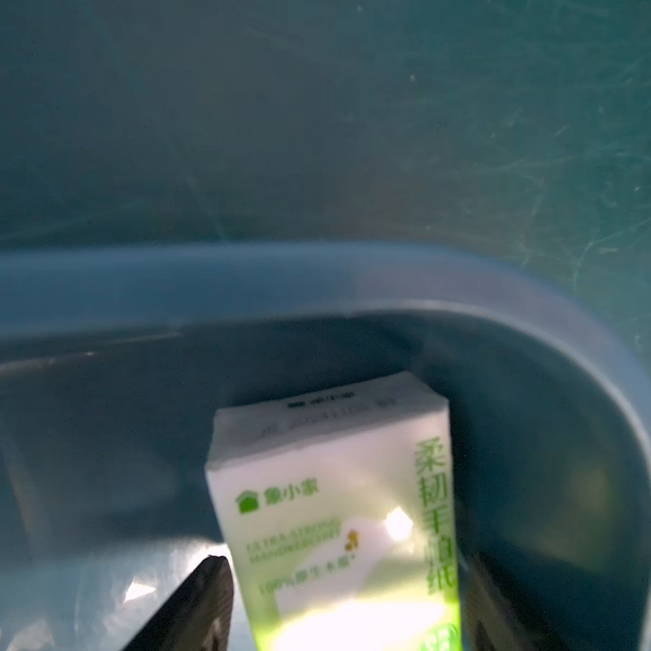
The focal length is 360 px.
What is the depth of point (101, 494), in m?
0.094
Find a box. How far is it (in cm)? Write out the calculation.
Pixel: (329, 468)
Edges: (219, 523), (453, 510)
Apparent span = √((453 − 219)² + (523 − 510)²) = 234 px
Real span ≈ 5.4 cm
Depth = focal length × real span ÷ apparent span = 360 × 5.4 ÷ 234 = 8.3 cm
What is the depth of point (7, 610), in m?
0.095
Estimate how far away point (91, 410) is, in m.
0.089
